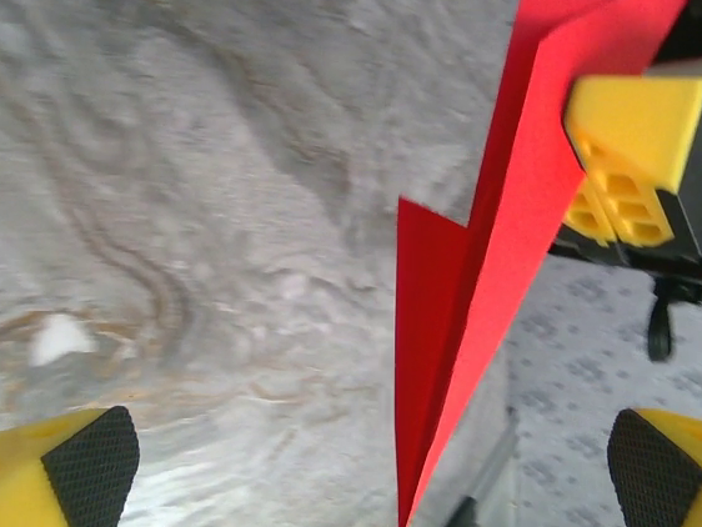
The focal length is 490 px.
> Say which is nearer to the lens: the paper plane at (x=496, y=264) or pixel (x=264, y=99).
(a) the paper plane at (x=496, y=264) (b) pixel (x=264, y=99)
a
> What's the distance to pixel (x=545, y=83) from the camera position?
(a) 8.5 cm (b) 5.6 cm (c) 12.9 cm
c
> how far apart pixel (x=451, y=296) and the paper plane at (x=496, y=264)
1.4 cm.
> Pixel (x=291, y=379) or pixel (x=247, y=74), farther from camera?
(a) pixel (x=247, y=74) (b) pixel (x=291, y=379)
b
> How far away does pixel (x=280, y=73) sit from the point where this was shot?
(a) 7.1 cm (b) 27.5 cm (c) 17.5 cm (d) 11.1 cm
b
> I want to know how far pixel (x=462, y=403) is from the camera.
(a) 22.1 cm (b) 38.0 cm (c) 12.8 cm (d) 65.5 cm
c
> Quick one: depth of pixel (x=451, y=296)?
(a) 20.6 cm (b) 12.8 cm
b
